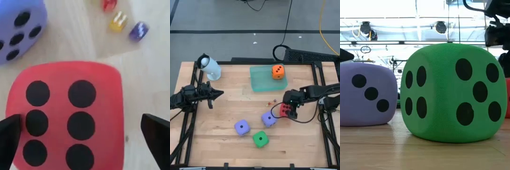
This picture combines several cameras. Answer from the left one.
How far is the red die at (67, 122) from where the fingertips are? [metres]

0.011 metres

